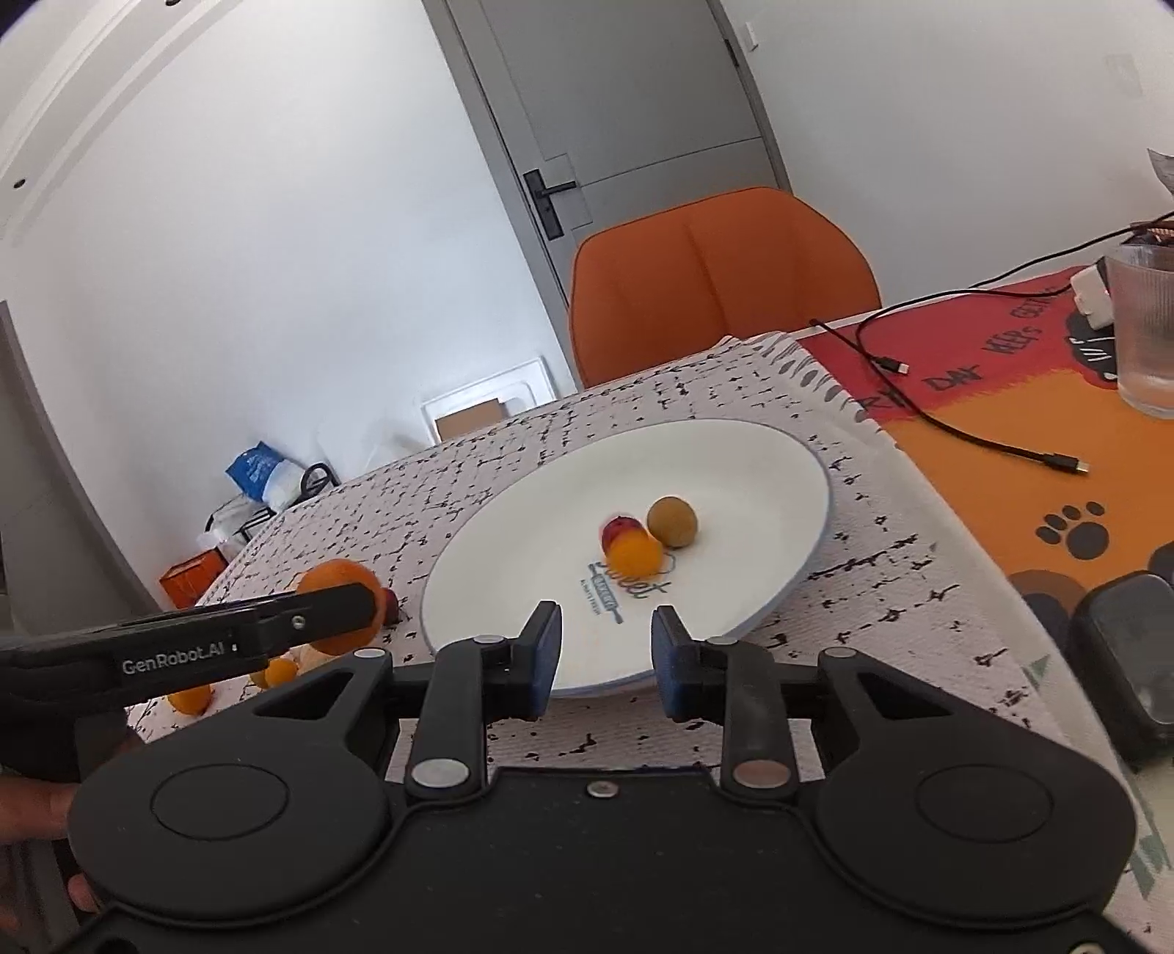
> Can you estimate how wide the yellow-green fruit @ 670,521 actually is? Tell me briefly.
In reality, the yellow-green fruit @ 670,521 is 2.8 centimetres wide.
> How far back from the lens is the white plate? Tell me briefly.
The depth of the white plate is 27.7 centimetres.
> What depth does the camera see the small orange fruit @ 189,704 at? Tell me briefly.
From where the picture was taken, the small orange fruit @ 189,704 is about 28.8 centimetres away.
